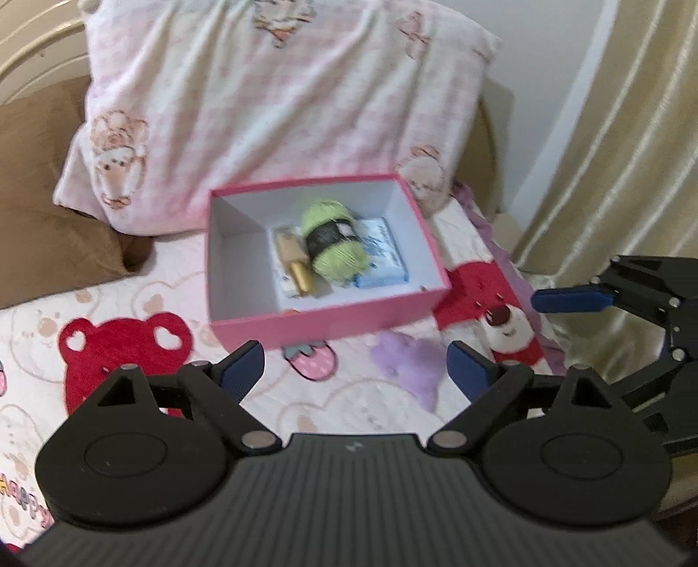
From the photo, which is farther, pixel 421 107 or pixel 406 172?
pixel 406 172

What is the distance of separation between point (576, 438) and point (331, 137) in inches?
18.69

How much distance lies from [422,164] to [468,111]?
128 millimetres

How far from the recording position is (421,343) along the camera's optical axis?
42.8 cm

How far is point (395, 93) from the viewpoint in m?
0.425

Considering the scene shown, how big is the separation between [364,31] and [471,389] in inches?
17.65

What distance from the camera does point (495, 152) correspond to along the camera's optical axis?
746 mm

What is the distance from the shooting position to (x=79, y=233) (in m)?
0.363

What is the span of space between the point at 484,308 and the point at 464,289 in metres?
0.045

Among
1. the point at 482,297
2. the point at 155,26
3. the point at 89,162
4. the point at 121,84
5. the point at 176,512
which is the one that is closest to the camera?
the point at 176,512

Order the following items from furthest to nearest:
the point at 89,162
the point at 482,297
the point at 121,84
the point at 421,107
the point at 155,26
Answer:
the point at 482,297 > the point at 421,107 > the point at 89,162 > the point at 121,84 > the point at 155,26

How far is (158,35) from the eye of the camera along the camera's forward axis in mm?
266

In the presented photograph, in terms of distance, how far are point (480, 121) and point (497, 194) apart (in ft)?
1.028

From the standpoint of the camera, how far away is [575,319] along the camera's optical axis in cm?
72.3

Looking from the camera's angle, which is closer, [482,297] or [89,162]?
[89,162]

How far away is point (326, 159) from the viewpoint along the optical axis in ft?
1.562

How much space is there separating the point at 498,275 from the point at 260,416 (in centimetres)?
44.5

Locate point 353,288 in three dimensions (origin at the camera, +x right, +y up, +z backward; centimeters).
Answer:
(-0.1, -2.2, -49.1)

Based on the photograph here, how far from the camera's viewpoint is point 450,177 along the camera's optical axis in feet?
1.825

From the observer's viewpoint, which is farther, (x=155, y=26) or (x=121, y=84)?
(x=121, y=84)

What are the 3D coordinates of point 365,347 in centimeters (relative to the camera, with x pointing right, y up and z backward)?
(1.6, -10.3, -44.8)

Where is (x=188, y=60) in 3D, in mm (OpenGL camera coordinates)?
(-207, 266, -305)

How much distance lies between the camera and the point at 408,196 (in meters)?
0.471
